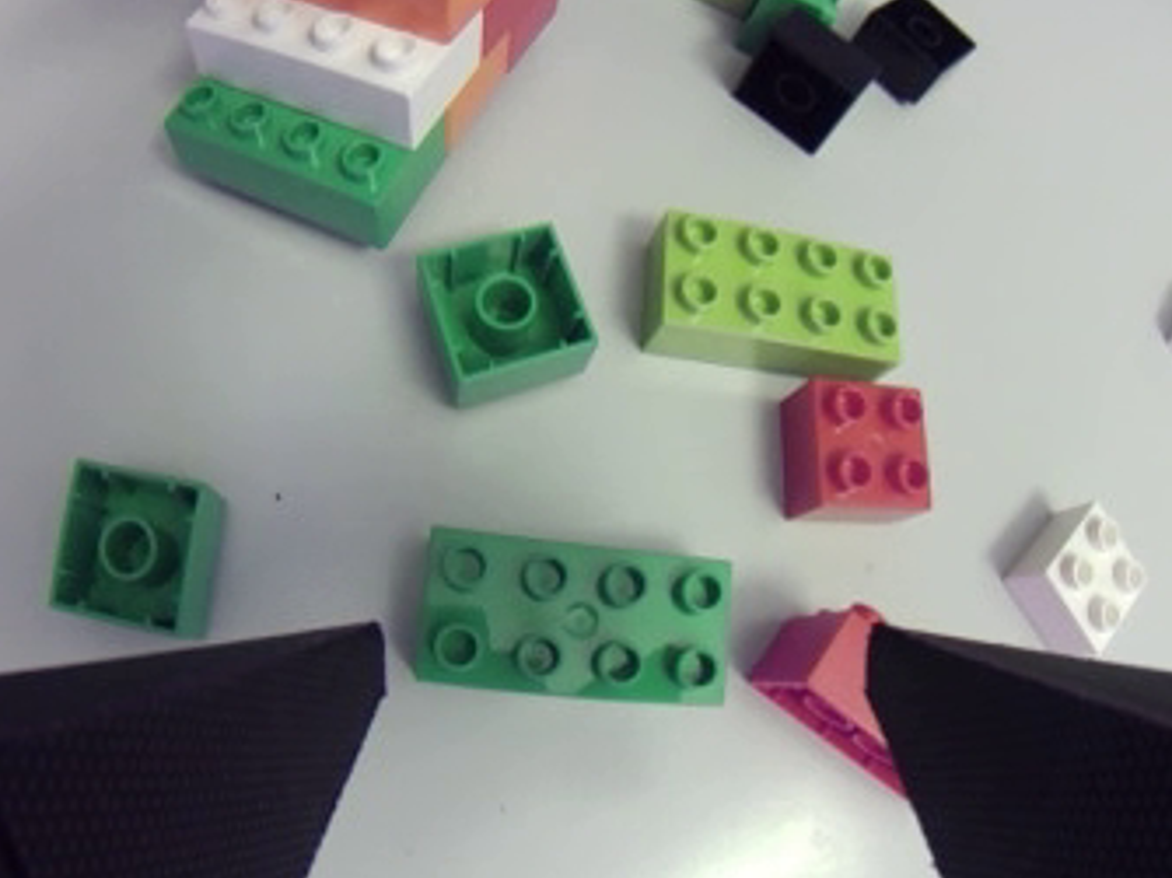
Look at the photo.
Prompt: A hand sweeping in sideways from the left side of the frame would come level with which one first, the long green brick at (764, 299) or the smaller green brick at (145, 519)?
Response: The smaller green brick

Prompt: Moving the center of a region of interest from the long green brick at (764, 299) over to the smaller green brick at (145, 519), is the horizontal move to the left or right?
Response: Left

